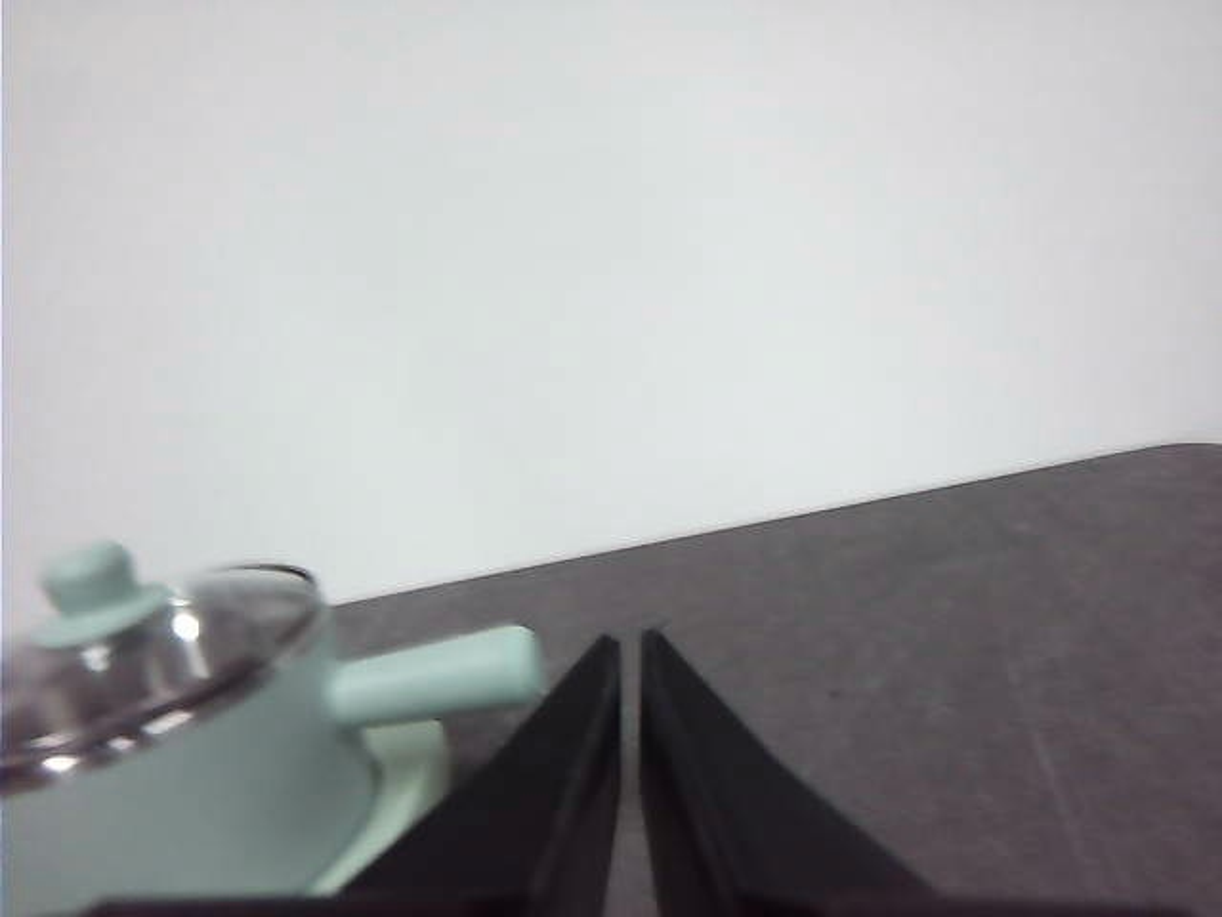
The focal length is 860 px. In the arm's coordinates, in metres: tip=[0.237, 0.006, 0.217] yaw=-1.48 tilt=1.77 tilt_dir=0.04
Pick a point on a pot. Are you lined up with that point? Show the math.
Pot: at (174, 784)
Going straight down, the gripper lands: below the picture
Gap right in the picture ≈ -0.174 m
Gap up in the picture ≈ 0.150 m
Picture right, in the arm's axes = (cos(yaw), sin(yaw)) = (cos(-1.48), sin(-1.48)) = (0.091, -0.996)
Picture up, in the arm's axes = (-sin(yaw), cos(yaw)) = (0.996, 0.091)
Move = gap right * picture right + gap up * picture up = -0.174 * (0.091, -0.996) + 0.150 * (0.996, 0.091) = (0.134, 0.187) m
New position = tip + move = (0.237, 0.006) + (0.134, 0.187) = (0.371, 0.193) m
Distance to move = sqrt(0.134^2 + 0.187^2) = 0.230 m
Lined up (within 0.02 m)? 0.230 >= 0.02, so no
